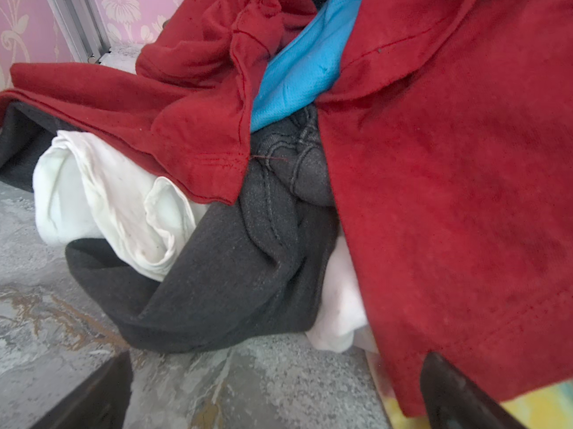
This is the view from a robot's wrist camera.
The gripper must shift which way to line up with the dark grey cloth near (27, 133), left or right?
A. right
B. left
B
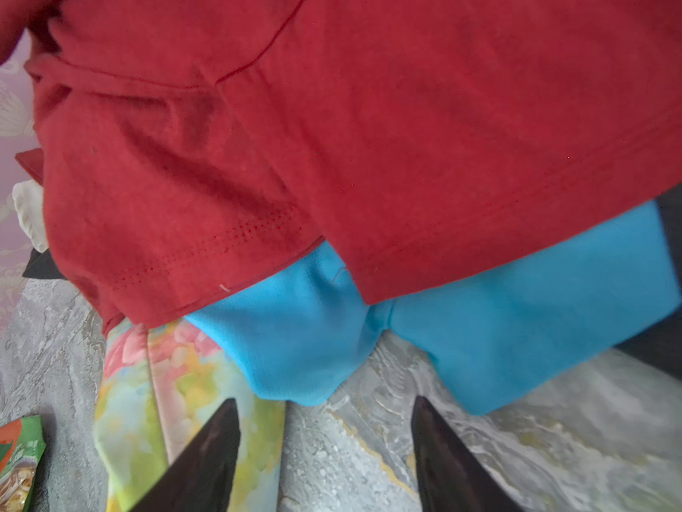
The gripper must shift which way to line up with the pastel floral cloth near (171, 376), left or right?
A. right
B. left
B
